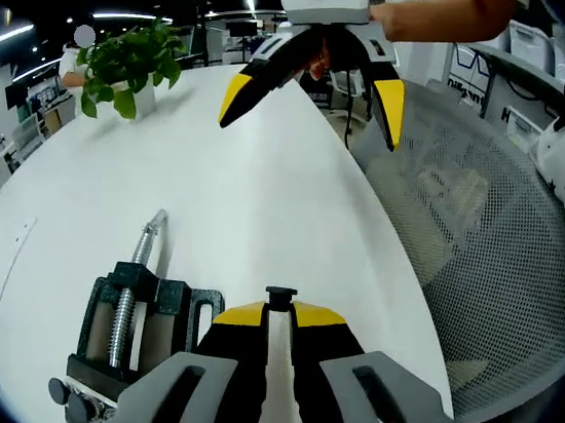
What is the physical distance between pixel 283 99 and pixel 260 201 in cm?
47.2

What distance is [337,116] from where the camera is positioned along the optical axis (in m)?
2.470

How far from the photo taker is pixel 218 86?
2.430 feet

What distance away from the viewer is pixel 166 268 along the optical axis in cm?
18.0

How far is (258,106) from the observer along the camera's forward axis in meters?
0.531

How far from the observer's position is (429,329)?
0.144 meters

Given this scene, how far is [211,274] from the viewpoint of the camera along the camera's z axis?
0.594 feet

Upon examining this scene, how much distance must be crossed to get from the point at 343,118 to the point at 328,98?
40.5cm

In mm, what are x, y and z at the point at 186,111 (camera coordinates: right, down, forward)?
(-261, -275, 508)

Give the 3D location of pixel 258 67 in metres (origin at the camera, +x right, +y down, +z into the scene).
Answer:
(-0.020, -0.126, 0.159)

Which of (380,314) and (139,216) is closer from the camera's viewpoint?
(380,314)

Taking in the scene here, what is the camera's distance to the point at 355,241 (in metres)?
0.218

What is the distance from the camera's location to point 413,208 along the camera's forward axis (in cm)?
23.2

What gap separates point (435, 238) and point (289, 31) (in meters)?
0.264

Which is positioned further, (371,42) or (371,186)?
(371,186)

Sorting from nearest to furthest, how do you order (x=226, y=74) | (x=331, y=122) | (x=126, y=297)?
(x=126, y=297) < (x=226, y=74) < (x=331, y=122)

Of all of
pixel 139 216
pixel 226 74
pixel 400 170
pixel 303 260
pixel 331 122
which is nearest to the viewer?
pixel 303 260

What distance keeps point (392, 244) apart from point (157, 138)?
0.461 meters

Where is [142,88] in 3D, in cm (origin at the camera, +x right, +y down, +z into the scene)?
(-38.0, -33.7, 43.2)

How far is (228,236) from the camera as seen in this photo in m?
0.214

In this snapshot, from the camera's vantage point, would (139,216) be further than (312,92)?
No

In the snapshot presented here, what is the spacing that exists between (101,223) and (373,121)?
1.438 feet

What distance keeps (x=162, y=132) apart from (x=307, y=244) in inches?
15.82
